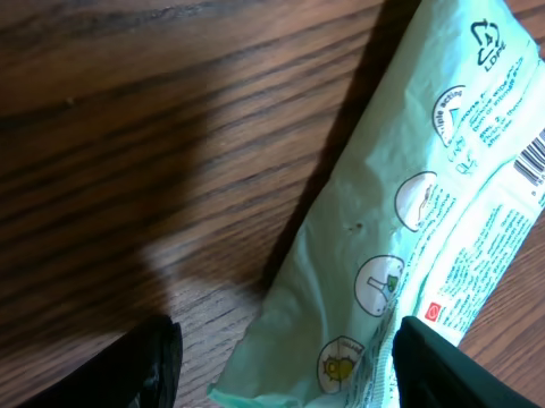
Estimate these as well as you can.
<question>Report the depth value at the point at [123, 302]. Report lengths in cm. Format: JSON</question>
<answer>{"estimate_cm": 9.6}</answer>
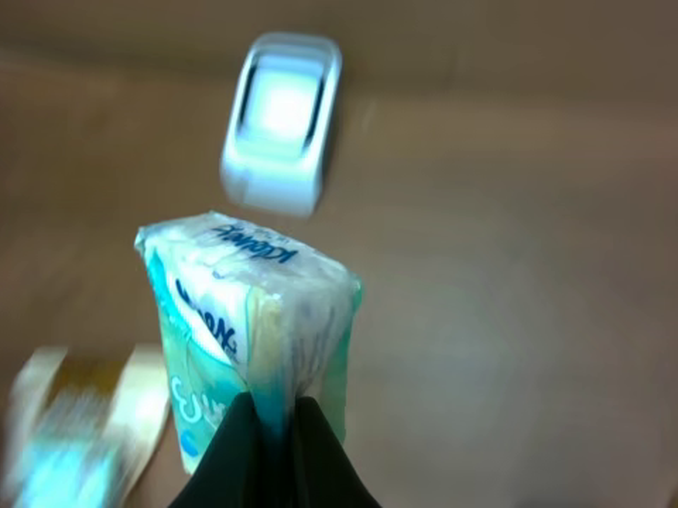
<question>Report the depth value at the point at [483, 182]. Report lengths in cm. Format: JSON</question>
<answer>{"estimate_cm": 44.2}</answer>
